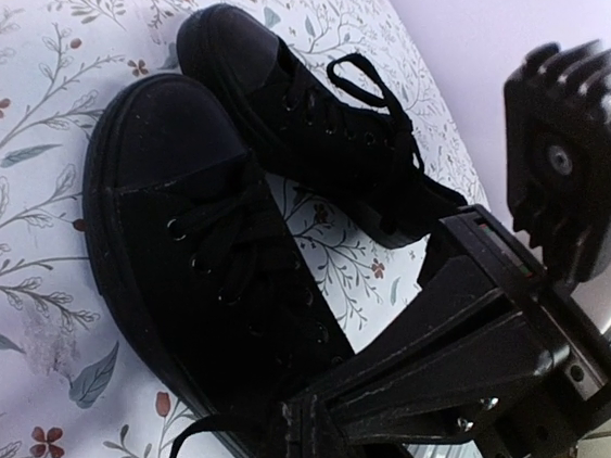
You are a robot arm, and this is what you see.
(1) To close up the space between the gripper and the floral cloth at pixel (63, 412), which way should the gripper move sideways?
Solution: left
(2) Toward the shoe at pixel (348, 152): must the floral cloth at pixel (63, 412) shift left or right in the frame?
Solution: right
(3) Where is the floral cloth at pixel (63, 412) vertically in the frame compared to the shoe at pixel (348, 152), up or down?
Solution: down
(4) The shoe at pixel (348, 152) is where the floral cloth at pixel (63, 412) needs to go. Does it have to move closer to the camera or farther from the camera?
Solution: farther
